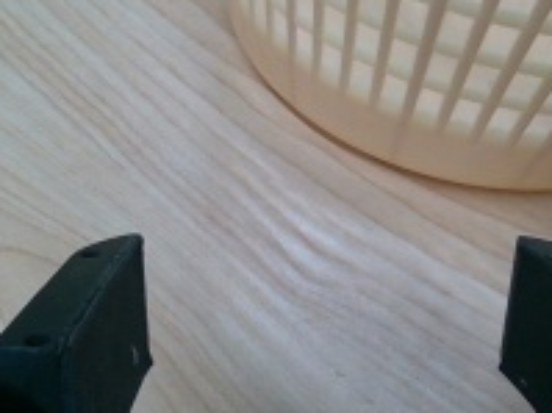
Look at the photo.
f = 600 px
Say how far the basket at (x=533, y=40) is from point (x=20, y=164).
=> 147 millimeters
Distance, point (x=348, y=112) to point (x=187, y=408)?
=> 92 millimeters
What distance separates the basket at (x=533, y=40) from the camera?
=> 129 millimeters
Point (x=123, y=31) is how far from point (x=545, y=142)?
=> 148 millimeters
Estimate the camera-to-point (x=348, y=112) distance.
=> 174 millimeters
